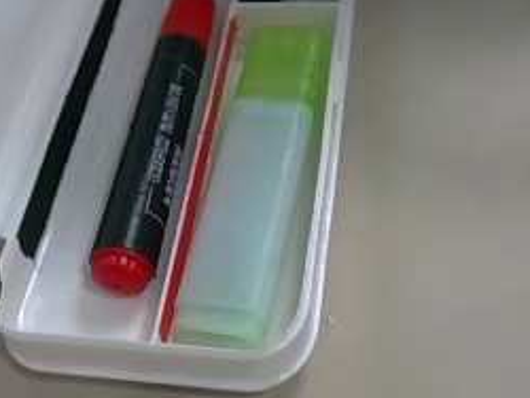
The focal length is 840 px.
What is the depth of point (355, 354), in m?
0.212
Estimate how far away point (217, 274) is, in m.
0.211
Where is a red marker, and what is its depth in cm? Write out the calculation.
Position in the image: (151, 149)
Edges: (130, 133), (183, 146)
Size in pixels = sqrt((183 - 130)**2 + (146 - 133)**2) = 55 px
Physical size ~ 1.6 cm
Depth = focal length * physical size / size in pixels = 840 * 1.6 / 55 = 24.4 cm
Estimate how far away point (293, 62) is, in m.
0.251
